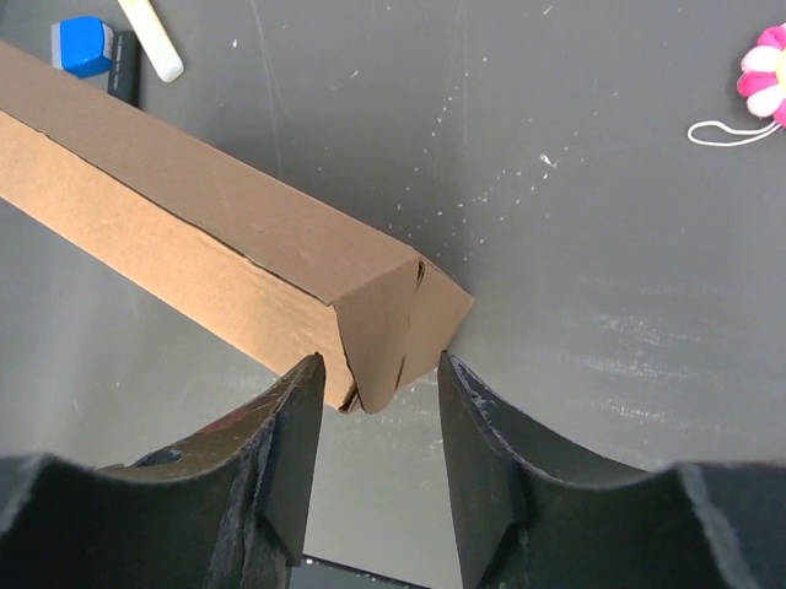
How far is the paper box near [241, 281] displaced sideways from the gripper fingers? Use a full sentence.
The left/right gap between the gripper fingers and the paper box measures 5 centimeters to the left.

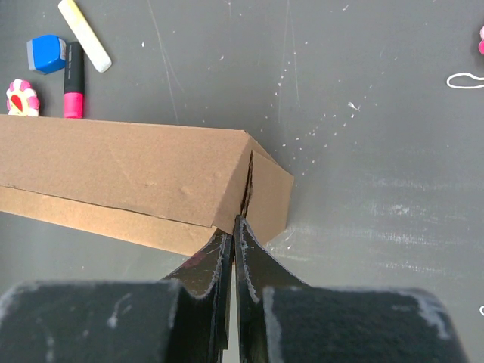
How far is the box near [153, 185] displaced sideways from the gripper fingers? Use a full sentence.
The left/right gap between the gripper fingers and the box measures 4 centimeters to the left.

